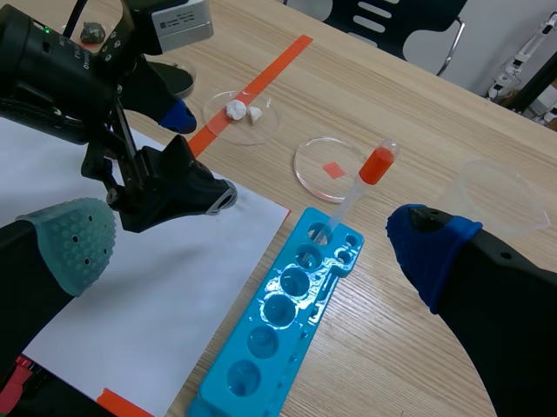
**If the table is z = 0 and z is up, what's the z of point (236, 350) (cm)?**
Around 6.9 centimetres.

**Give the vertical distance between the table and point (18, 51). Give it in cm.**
Around 16.4 centimetres.

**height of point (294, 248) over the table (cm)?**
Around 7.4 centimetres.

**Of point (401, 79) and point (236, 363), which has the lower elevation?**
Point (401, 79).

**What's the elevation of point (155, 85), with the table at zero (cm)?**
Around 8.5 centimetres.

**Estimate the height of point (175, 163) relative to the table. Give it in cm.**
Around 12.1 centimetres.

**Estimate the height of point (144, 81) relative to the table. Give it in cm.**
Around 9.0 centimetres.

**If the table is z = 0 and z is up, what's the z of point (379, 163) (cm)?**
Around 15.5 centimetres.

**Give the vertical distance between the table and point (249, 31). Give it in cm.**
Around 0.0 centimetres.

